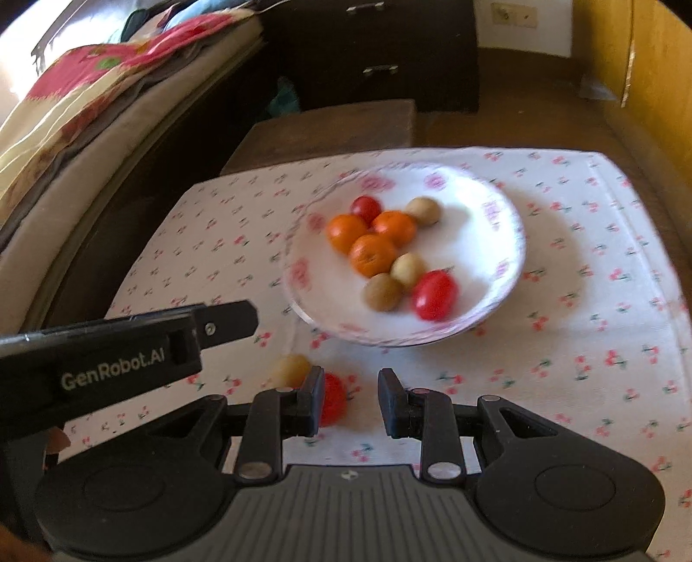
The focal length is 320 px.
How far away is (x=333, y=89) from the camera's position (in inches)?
31.07

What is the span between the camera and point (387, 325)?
0.709ft

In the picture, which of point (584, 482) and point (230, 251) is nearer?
point (584, 482)

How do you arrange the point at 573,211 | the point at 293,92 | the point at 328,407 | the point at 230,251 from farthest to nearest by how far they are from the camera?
1. the point at 293,92
2. the point at 230,251
3. the point at 573,211
4. the point at 328,407

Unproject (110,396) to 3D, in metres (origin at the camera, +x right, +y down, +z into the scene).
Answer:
(-0.061, 0.025, 0.063)

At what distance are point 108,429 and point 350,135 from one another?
0.440m

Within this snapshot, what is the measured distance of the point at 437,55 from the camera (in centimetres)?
65.4

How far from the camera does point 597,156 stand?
26.2 centimetres

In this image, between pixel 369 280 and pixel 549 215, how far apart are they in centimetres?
17.9

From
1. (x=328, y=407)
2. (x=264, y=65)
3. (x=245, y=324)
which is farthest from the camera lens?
(x=264, y=65)

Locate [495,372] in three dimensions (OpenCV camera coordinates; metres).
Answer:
(0.094, 0.047, 0.189)

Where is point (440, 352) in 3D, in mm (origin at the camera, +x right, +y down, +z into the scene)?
(60, 35, 207)

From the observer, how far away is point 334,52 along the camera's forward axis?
68.5 cm

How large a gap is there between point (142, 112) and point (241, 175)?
21.1cm

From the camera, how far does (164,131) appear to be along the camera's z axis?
42.5cm

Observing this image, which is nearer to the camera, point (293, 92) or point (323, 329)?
point (323, 329)

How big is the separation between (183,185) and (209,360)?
368 millimetres

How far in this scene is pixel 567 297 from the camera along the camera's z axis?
200 mm

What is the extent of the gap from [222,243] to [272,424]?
0.954 ft

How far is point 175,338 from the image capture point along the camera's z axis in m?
0.086

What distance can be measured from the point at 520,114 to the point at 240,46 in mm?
804

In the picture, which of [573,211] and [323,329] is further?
[573,211]

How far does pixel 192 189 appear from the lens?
0.416 meters
